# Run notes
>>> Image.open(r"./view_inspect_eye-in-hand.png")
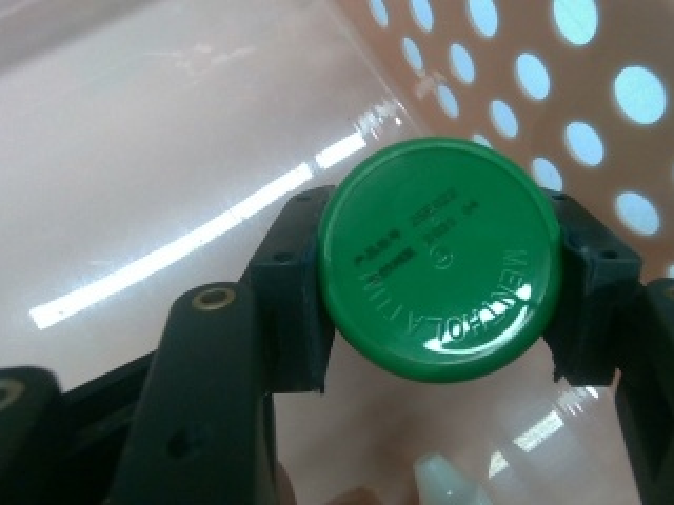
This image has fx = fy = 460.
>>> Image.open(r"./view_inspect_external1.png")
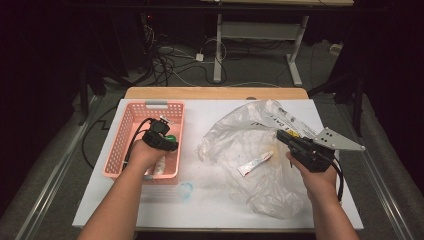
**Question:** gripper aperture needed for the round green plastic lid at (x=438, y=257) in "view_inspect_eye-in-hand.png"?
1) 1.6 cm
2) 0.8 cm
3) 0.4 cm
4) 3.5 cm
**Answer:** 4) 3.5 cm

